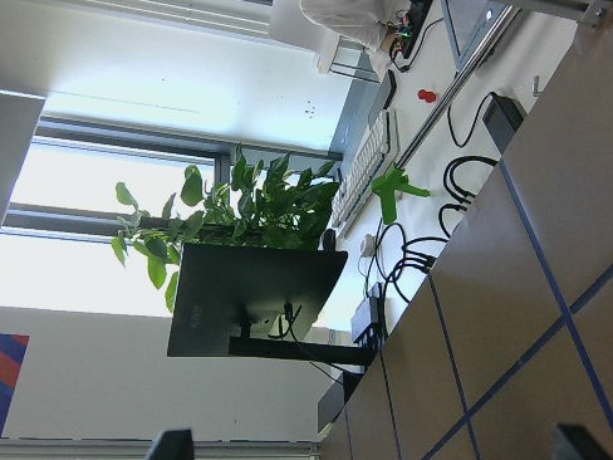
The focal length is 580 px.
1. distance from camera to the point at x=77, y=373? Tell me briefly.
In this image, the depth of the point at x=77, y=373 is roughly 262.4 centimeters.
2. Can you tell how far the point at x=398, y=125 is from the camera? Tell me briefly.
Looking through the camera, the point at x=398, y=125 is about 130.8 centimeters away.
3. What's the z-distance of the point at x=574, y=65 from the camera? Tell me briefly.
The point at x=574, y=65 has a depth from the camera of 61.8 centimeters.
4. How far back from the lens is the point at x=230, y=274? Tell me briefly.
The point at x=230, y=274 lies at roughly 112.9 centimeters from the camera.
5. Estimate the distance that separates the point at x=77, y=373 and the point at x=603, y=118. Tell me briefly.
The estimated distance from the point at x=603, y=118 to the point at x=77, y=373 is 255.0 centimeters.
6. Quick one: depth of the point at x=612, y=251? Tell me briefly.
The distance from the camera to the point at x=612, y=251 is 54.1 centimeters.
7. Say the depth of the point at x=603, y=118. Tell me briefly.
The camera is separated from the point at x=603, y=118 by 56.8 centimeters.
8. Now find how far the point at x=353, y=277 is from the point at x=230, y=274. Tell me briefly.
Measured in 3D, the distance from the point at x=230, y=274 to the point at x=353, y=277 is 45.4 centimeters.
